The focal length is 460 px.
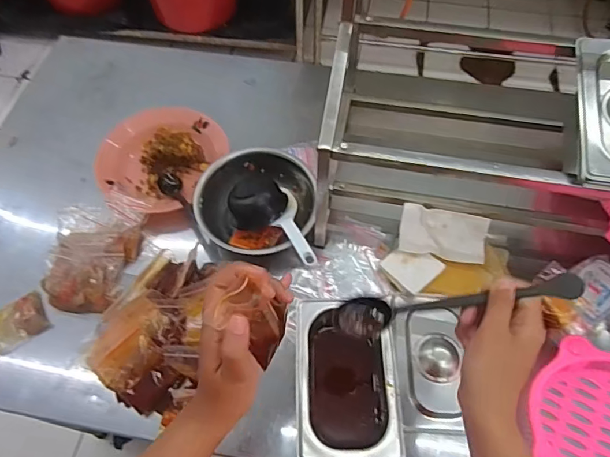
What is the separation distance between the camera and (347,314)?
0.452 m

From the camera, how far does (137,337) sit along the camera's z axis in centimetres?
57.8

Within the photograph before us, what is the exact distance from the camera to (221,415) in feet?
1.200

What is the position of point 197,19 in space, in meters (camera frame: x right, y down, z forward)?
(-0.472, -0.914, 1.990)

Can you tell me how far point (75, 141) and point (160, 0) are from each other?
1360 millimetres

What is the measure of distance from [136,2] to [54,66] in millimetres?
1408

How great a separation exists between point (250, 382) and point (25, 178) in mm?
625

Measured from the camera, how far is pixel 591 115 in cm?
49.5

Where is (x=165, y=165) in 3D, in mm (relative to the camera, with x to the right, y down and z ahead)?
(-231, -103, 753)

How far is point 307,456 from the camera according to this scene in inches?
18.66

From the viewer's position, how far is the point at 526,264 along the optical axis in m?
0.810

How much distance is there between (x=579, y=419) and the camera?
57.7cm

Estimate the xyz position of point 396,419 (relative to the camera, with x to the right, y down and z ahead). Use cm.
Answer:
(9.7, 20.3, 49.2)

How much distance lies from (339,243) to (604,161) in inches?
13.83

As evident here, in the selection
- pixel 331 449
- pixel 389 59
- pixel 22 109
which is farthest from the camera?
pixel 389 59

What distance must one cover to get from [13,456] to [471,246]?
1.453 metres

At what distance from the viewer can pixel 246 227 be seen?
702 mm

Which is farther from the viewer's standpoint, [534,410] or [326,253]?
[326,253]

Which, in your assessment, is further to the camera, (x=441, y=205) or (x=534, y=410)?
(x=441, y=205)

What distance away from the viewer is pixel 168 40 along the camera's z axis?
2.042m

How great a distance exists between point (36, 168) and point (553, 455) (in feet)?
2.833

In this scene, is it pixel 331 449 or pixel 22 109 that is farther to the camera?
pixel 22 109

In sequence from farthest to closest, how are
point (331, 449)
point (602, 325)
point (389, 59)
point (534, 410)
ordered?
point (389, 59), point (602, 325), point (534, 410), point (331, 449)
